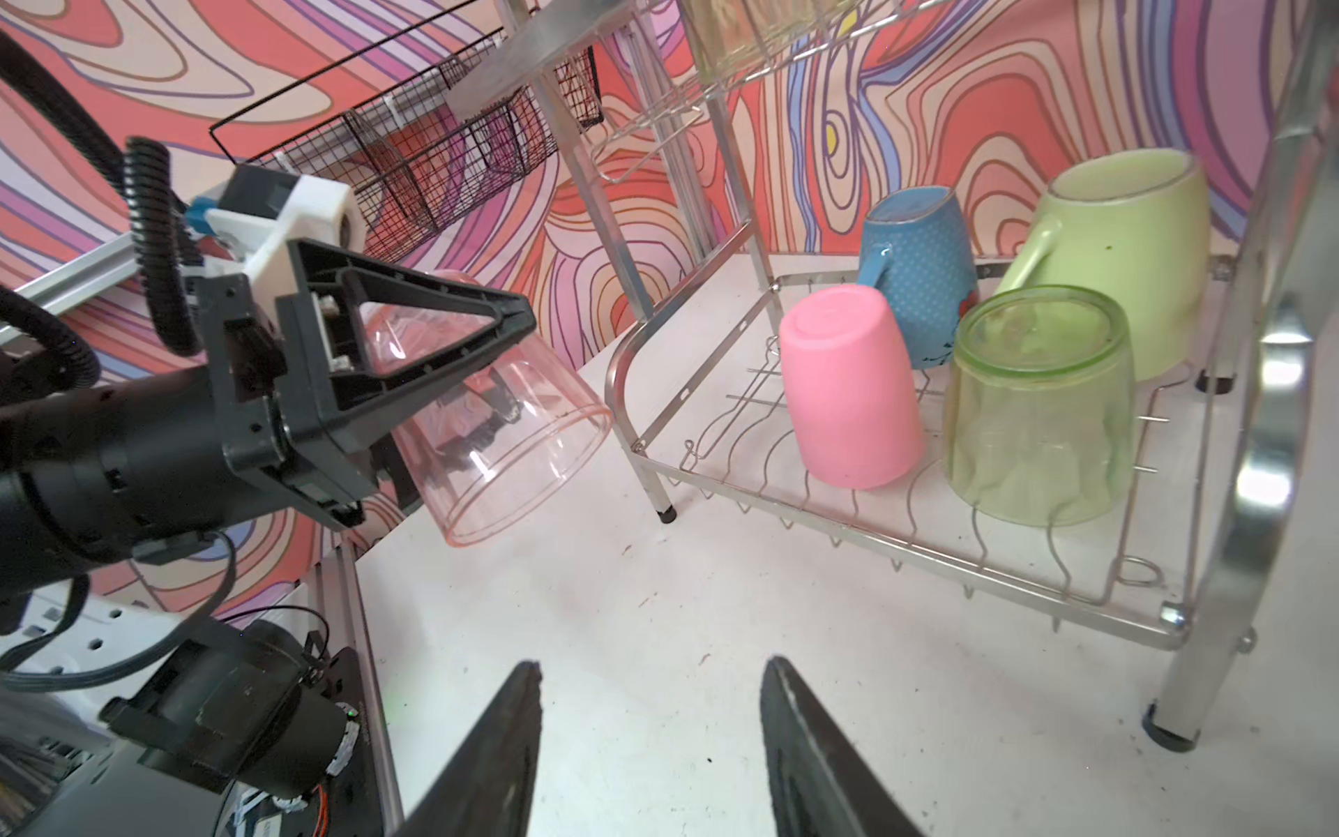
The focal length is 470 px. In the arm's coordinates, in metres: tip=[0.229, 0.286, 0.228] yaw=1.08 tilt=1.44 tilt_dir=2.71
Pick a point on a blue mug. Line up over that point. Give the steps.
Blue mug: pixel (916, 270)
Spot straight below the gripper: below the image
Offset right in the image ≈ 0.169 m
Offset up in the image ≈ 0.260 m
Image right, in the arm's axes = (cos(yaw), sin(yaw)) = (cos(1.08), sin(1.08)) = (0.471, 0.882)
Image up, in the arm's axes = (-sin(yaw), cos(yaw)) = (-0.882, 0.471)
Move = offset right × image right + offset up × image up = 0.169 × (0.471, 0.882) + 0.260 × (-0.882, 0.471) = (-0.150, 0.272) m
Target = tip + move = (0.229, 0.286) + (-0.150, 0.272) = (0.079, 0.558) m
Distance to move = √((-0.150)² + 0.272²) = 0.311 m
Lined up already (within 0.02 m)? 0.311 ≥ 0.02, so no
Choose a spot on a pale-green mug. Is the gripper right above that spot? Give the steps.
Pale-green mug: pixel (1130, 245)
Spot straight below the gripper: below the image
Offset right in the image ≈ 0.240 m
Offset up in the image ≈ 0.191 m
Image right, in the arm's axes = (cos(yaw), sin(yaw)) = (cos(1.08), sin(1.08)) = (0.471, 0.882)
Image up, in the arm's axes = (-sin(yaw), cos(yaw)) = (-0.882, 0.471)
Move = offset right × image right + offset up × image up = 0.240 × (0.471, 0.882) + 0.191 × (-0.882, 0.471) = (-0.055, 0.302) m
Target = tip + move = (0.229, 0.286) + (-0.055, 0.302) = (0.174, 0.588) m
Distance to move = √((-0.055)² + 0.302²) = 0.307 m
Lined up (within 0.02 m)? 0.307 ≥ 0.02, so no
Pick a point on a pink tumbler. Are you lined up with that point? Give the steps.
Pink tumbler: pixel (849, 384)
Spot straight below the gripper: below the image
Offset right in the image ≈ 0.092 m
Offset up in the image ≈ 0.172 m
Image right, in the arm's axes = (cos(yaw), sin(yaw)) = (cos(1.08), sin(1.08)) = (0.471, 0.882)
Image up, in the arm's axes = (-sin(yaw), cos(yaw)) = (-0.882, 0.471)
Move = offset right × image right + offset up × image up = 0.092 × (0.471, 0.882) + 0.172 × (-0.882, 0.471) = (-0.108, 0.162) m
Target = tip + move = (0.229, 0.286) + (-0.108, 0.162) = (0.121, 0.448) m
Distance to move = √((-0.108)² + 0.162²) = 0.195 m
Lined up (within 0.02 m)? 0.195 ≥ 0.02, so no
